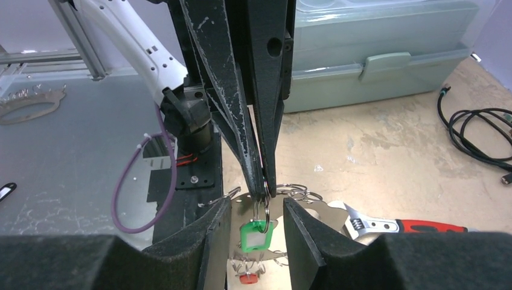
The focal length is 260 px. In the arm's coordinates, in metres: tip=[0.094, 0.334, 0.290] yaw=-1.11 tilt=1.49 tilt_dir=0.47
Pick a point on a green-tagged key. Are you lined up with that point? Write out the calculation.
Green-tagged key: at (255, 241)
Spot straight below the gripper: (257, 194)
Gap right in the image ≈ -0.002 m
Gap up in the image ≈ -0.015 m
Image right, in the arm's axes = (cos(yaw), sin(yaw)) = (cos(-1.11), sin(-1.11)) = (0.445, -0.896)
Image up, in the arm's axes = (-sin(yaw), cos(yaw)) = (0.896, 0.445)
Move = gap right * image right + gap up * image up = -0.002 * (0.445, -0.896) + (-0.015) * (0.896, 0.445) = (-0.014, -0.005) m
Goal = tip + move = (0.094, 0.334) + (-0.014, -0.005) = (0.080, 0.329) m
Length of the move = sqrt((-0.014)^2 + (-0.005)^2) = 0.015 m
Lined up (within 0.02 m)? 0.015 < 0.02, so yes
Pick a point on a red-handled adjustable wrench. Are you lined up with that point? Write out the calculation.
Red-handled adjustable wrench: at (363, 225)
Spot straight below the gripper: (257, 194)
Gap right in the image ≈ 0.163 m
Gap up in the image ≈ 0.092 m, after correcting for the viewing angle (in raw pixels, the point is below the landing spot)
Image right, in the arm's axes = (cos(yaw), sin(yaw)) = (cos(-1.11), sin(-1.11)) = (0.445, -0.896)
Image up, in the arm's axes = (-sin(yaw), cos(yaw)) = (0.896, 0.445)
Move = gap right * image right + gap up * image up = 0.163 * (0.445, -0.896) + 0.092 * (0.896, 0.445) = (0.155, -0.105) m
Goal = tip + move = (0.094, 0.334) + (0.155, -0.105) = (0.249, 0.229) m
Length of the move = sqrt(0.155^2 + (-0.105)^2) = 0.187 m
Lined up (within 0.02 m)? 0.187 >= 0.02, so no
